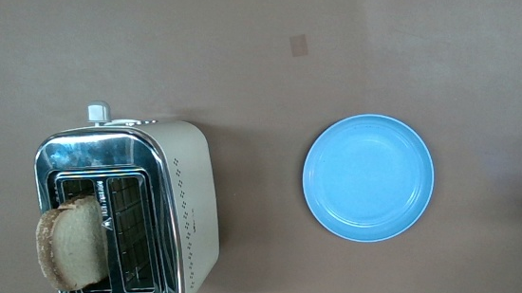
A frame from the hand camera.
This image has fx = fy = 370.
1. Measured lengthwise in real life, which is shorter, the blue plate seen at [367, 166] or the slice?
the slice
2. Which direction, right or left, would a robot push the toaster to get it to the blue plate seen at [367, 166]?
right
3. I need the blue plate seen at [367, 166] at the slice. Do I move it left or right in the picture?
left
4. To be at the slice, must the blue plate seen at [367, 166] go farther from the camera or closer to it?
closer
5. In image coordinates, must the slice move up or down to reach the blue plate seen at [367, 166]?
up
